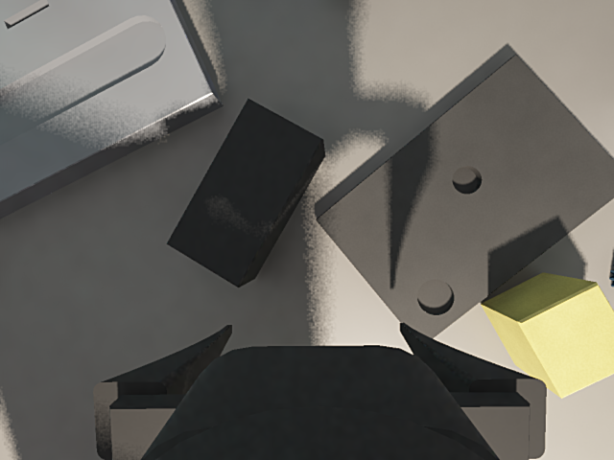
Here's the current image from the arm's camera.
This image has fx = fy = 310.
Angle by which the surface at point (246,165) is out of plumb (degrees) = 90
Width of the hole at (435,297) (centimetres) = 1.9
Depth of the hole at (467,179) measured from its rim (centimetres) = 0.5
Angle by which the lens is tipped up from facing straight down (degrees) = 5
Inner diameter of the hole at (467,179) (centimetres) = 1.5
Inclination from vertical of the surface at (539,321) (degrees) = 90
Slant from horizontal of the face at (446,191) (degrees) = 0
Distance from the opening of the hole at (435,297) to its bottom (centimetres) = 0.3
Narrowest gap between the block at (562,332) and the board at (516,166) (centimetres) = 0.4
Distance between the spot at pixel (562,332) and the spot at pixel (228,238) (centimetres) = 15.6
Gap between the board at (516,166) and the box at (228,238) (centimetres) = 1.4
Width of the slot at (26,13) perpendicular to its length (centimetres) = 0.6
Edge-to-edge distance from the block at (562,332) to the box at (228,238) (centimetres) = 11.7
